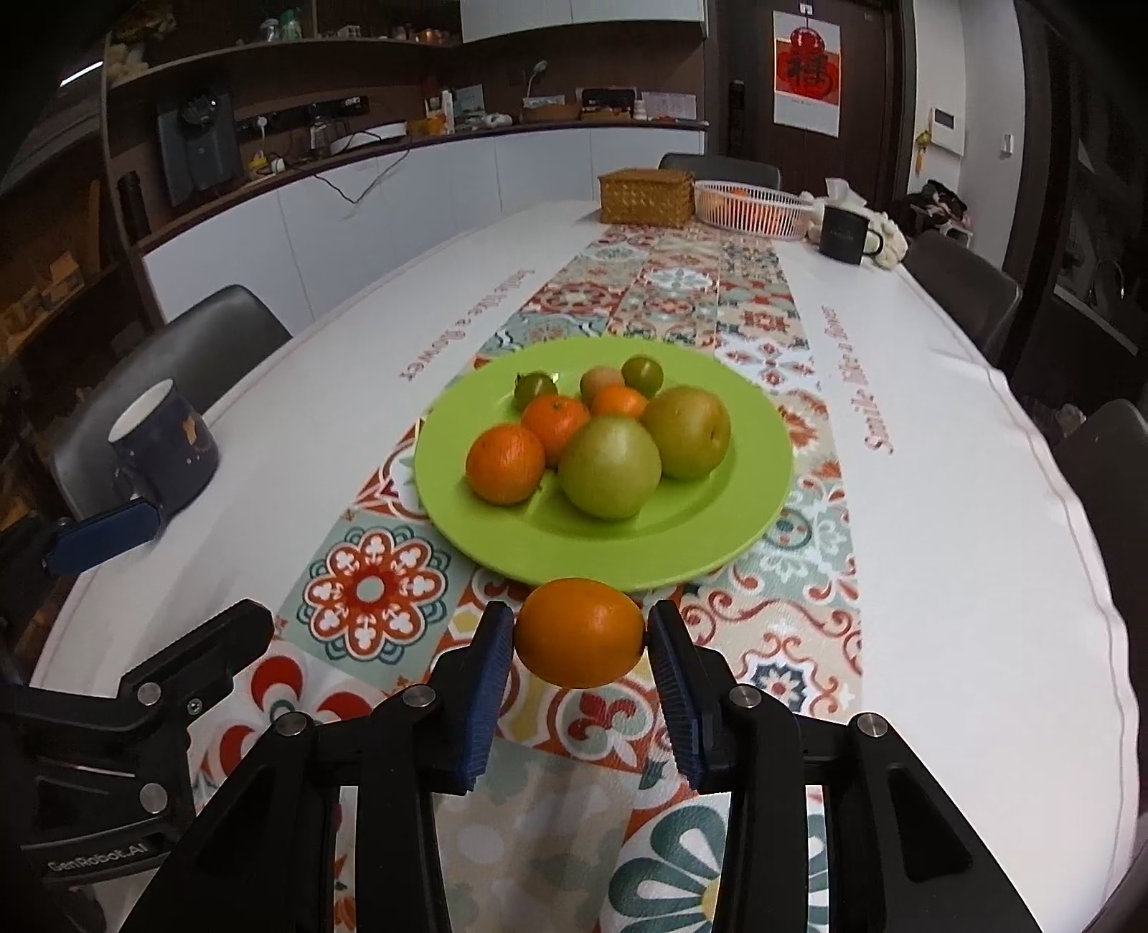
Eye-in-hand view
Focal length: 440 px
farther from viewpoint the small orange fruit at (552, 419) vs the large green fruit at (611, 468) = the small orange fruit
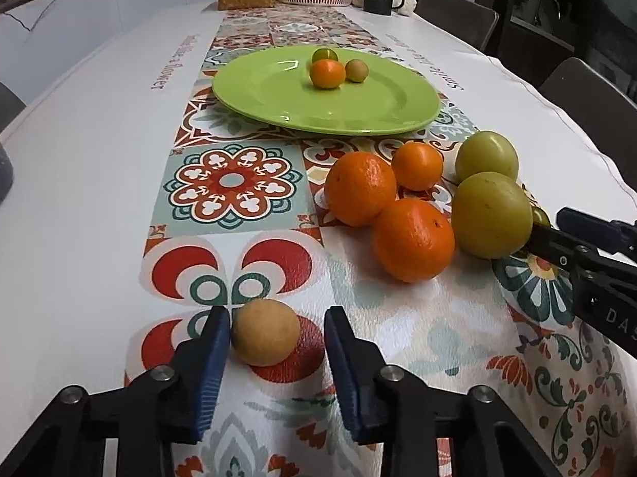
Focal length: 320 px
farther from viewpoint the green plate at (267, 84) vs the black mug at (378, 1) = the black mug
